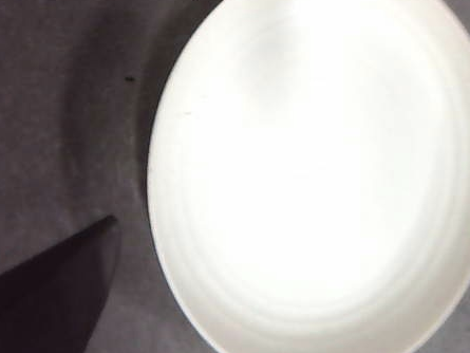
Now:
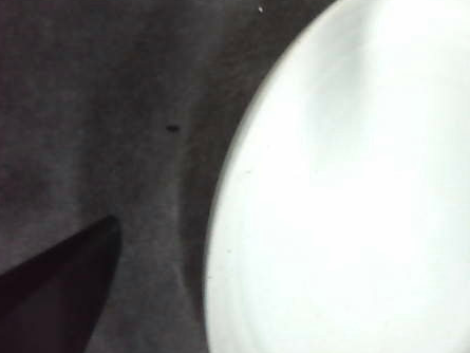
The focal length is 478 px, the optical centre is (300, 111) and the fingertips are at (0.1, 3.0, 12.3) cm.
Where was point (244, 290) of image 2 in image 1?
[185, 201]
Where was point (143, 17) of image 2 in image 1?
out of view
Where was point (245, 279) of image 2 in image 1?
[185, 193]
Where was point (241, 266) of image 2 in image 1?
[182, 184]
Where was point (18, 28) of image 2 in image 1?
[22, 2]
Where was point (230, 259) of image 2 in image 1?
[173, 177]
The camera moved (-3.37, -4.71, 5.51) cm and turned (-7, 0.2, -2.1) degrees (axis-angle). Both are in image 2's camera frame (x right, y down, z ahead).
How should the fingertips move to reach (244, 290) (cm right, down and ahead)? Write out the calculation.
Same point in image 1: (185, 201)
Lens distortion: small
Without the rotation = (185, 201) rotated by (7, -0.2, 2.1) degrees = (183, 137)
Disparity in y = 137 - 290 = -153 px
Pixels from centre = 137 - 111 = 26 px
Depth = (focal length * move down - pixels from centre * move ahead) / disparity = (478 * (-4.71) - 26 * 5.51) / (-153) = (-2251.38 - 143.26) / (-153) = -2394.64 / (-153) = 15.7 cm
Right of the camera = (x - centre x) * depth / focal length = (244 - 300) * 15.7 / 478 = -1.8 cm
Down from the camera = (y - centre y) * depth / focal length = (290 - 111) * 15.7 / 478 = 5.9 cm
From the fingertips = (right, down, depth) - fingertips = (-1.8, 5.9, 15.7) - (0.1, 3.0, 12.3) = (-1.9, 2.9, 3.4) cm
Would closing now pinch that exact spot? no
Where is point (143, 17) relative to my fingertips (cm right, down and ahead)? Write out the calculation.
Same point in image 1: out of view, so can't triangulate
Estimated depth ≈ 14.2 cm
Right of the camera = (x - centre x) * depth / focal length = (143 - 300) * 14.2 / 478 = -4.7 cm
Down from the camera = (y - centre y) * depth / focal length = (17 - 111) * 14.2 / 478 = -2.8 cm
From the fingertips = (right, down, depth) - fingertips = (-4.7, -2.8, 14.2) - (0.1, 3.0, 12.3) = (-4.8, -5.8, 1.9) cm
Would closing now pinch that exact spot? no
